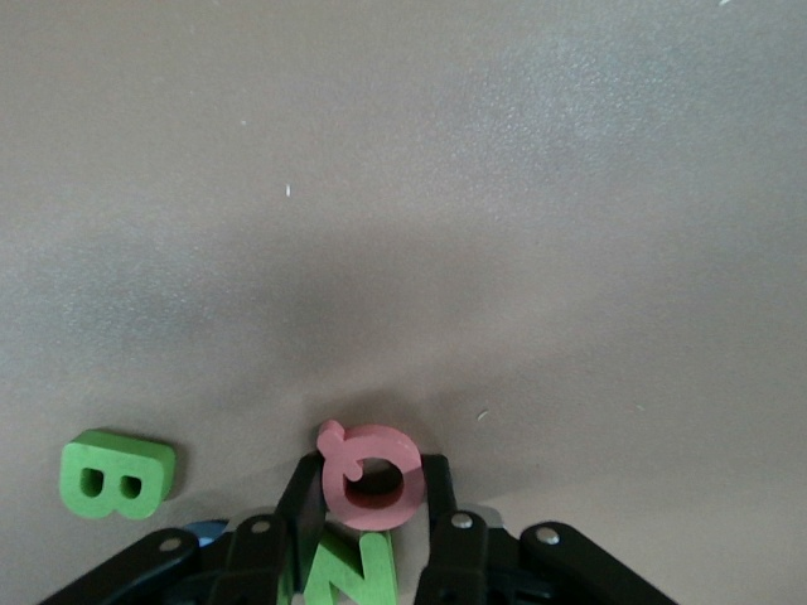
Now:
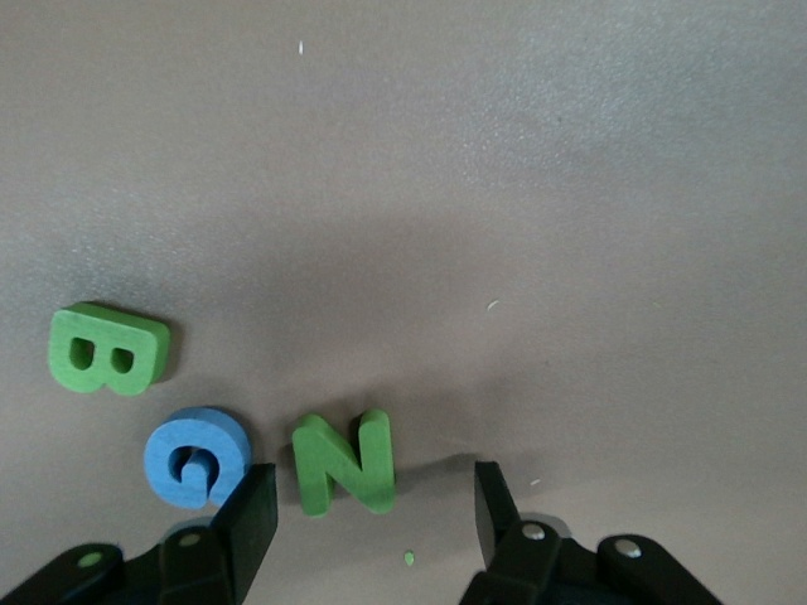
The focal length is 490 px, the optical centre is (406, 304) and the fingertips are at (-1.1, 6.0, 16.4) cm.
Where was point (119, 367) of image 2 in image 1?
[127, 493]
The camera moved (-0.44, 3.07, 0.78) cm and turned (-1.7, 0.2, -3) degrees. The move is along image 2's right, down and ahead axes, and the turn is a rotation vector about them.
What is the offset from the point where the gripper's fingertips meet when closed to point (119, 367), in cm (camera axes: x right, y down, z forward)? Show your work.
Same point in image 1: (127, 493)
Lens distortion: small
Without the rotation = (127, 493) rotated by (1.7, -0.2, 3) degrees = (119, 462)
Disparity in y = 462 - 367 = 95 px
Pixels from centre = 462 - 304 = 158 px
Depth = (focal length · move down - pixels from centre · move ahead) / disparity = (490 · 3.07 - 158 · 0.78) / 95 = (1504.3 - 123.24) / 95 = 1381.06 / 95 = 14.5 cm
Right of the camera = (x - centre x) · depth / focal length = (119 - 406) · 14.5 / 490 = -8.5 cm
Down from the camera = (y - centre y) · depth / focal length = (367 - 304) · 14.5 / 490 = 1.9 cm
From the fingertips = (right, down, depth) - fingertips = (-8.5, 1.9, 14.5) - (-1.1, 6.0, 16.4) = (-7.4, -4.1, -1.9) cm
Between the fingers? no
